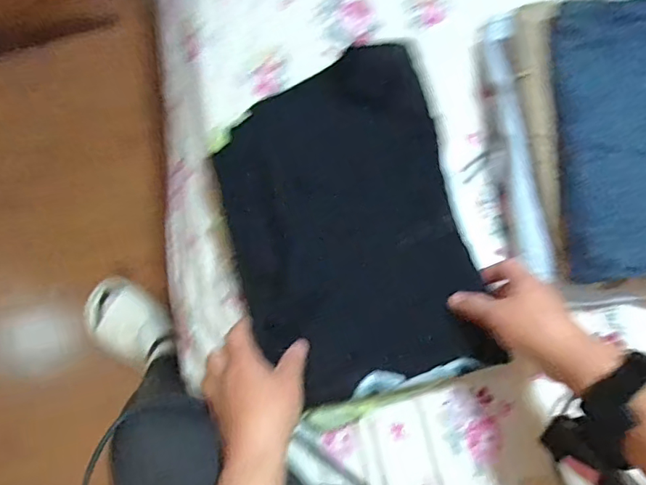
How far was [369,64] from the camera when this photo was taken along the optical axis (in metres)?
0.510

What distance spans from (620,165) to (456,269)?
0.569 ft

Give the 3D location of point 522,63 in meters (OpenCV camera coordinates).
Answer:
(0.198, -0.177, 0.507)

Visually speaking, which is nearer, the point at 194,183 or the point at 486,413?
the point at 486,413

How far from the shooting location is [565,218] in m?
0.485

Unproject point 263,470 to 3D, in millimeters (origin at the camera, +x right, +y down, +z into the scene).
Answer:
(-40, 153, 346)

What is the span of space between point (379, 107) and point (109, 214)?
27.65 inches

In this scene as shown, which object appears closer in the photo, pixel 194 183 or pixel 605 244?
pixel 605 244

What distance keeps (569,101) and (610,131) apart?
46 millimetres

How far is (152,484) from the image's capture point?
1.488ft

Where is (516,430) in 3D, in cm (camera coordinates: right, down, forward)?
(17.7, 17.2, 47.0)

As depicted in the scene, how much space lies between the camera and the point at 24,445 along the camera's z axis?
3.009 ft

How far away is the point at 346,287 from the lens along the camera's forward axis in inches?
19.69

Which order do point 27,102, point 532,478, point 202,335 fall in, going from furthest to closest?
point 27,102 > point 202,335 > point 532,478

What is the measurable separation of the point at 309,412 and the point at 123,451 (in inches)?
6.49

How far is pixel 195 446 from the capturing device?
49.7cm

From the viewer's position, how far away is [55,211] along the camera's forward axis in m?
0.968

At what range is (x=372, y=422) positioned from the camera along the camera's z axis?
0.484 metres

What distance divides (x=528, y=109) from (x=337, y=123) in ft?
0.617

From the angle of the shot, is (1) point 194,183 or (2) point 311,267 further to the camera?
(1) point 194,183

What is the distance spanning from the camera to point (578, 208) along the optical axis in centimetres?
47.8

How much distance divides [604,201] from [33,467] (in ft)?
3.305

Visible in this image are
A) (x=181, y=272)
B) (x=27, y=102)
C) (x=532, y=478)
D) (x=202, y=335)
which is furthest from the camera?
(x=27, y=102)
